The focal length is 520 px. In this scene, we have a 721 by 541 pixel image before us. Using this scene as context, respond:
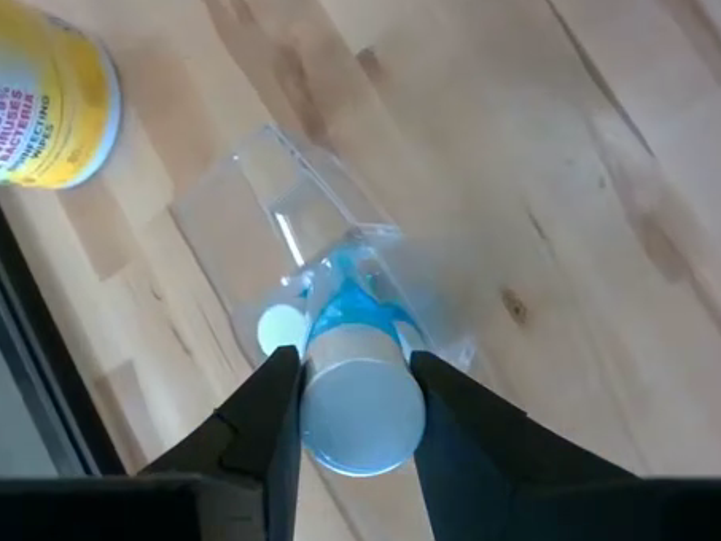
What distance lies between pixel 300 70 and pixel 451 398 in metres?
0.25

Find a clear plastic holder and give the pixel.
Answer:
(300,194)

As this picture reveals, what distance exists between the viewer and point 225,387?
1.026ft

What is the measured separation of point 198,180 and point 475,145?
0.16 meters

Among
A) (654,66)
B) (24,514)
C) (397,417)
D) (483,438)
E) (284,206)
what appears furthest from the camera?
(284,206)

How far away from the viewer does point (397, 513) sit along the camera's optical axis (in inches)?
11.28

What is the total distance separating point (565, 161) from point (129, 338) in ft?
0.92

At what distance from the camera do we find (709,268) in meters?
0.24

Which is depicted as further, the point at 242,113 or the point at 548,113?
the point at 242,113

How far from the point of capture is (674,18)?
0.24 metres

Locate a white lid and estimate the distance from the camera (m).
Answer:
(363, 417), 0.090 m

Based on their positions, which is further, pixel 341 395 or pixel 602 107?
pixel 602 107

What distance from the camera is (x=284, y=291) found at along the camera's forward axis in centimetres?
29.7

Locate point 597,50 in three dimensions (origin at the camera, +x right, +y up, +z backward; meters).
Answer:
(0.106, 0.099, -0.245)

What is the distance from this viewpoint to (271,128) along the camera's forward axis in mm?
293

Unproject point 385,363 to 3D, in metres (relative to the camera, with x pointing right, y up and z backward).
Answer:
(0.004, -0.016, -0.090)

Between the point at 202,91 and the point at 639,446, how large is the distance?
0.30 m

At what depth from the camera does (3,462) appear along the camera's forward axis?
5.251 ft

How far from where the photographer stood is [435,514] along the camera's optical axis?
88 millimetres
